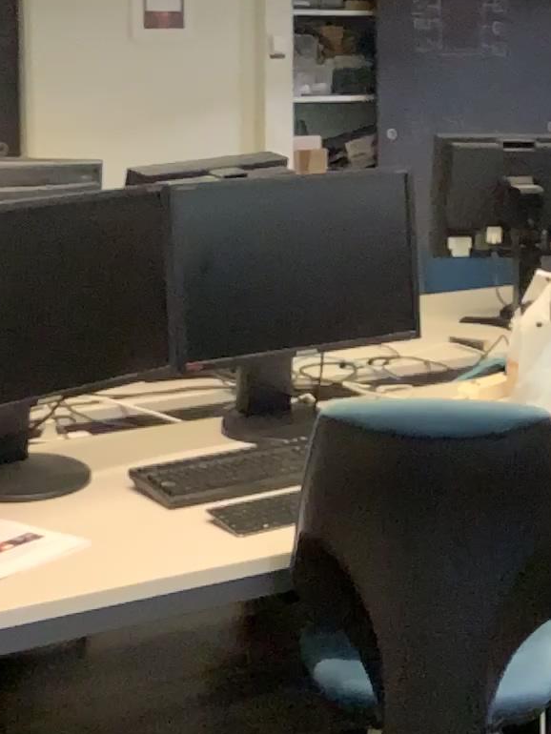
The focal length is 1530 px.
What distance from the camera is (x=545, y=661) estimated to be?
2.50 m

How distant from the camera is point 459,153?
4.23 metres

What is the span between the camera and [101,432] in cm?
298

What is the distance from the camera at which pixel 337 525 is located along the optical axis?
2266mm

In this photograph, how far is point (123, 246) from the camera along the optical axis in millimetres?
2816

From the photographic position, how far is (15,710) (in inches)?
142

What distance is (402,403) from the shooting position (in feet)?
7.38

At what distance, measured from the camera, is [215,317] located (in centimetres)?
297

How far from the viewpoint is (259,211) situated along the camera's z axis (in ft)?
9.85
